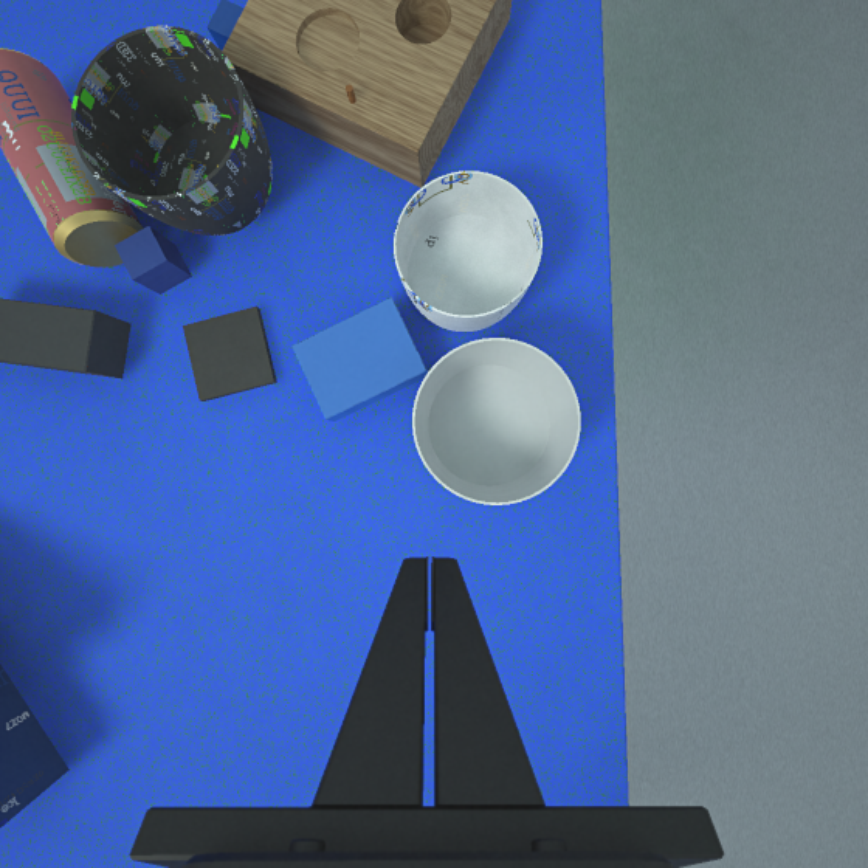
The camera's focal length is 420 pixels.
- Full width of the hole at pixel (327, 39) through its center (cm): 4.2
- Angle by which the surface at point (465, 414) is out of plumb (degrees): 90
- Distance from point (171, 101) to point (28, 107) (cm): 8.3
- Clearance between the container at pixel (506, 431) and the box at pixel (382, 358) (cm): 0.8
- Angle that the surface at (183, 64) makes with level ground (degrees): 86
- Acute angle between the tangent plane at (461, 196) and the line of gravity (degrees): 4
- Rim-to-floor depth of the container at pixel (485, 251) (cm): 4.1
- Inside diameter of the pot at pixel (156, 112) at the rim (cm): 10.1
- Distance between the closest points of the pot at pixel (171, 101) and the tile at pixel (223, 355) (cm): 5.5
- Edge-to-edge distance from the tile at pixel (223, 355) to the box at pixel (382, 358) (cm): 2.4
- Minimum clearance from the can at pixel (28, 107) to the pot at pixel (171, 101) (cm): 0.7
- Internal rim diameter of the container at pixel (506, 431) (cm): 9.5
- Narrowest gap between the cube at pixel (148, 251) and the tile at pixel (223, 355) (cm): 3.2
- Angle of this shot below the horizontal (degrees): 87
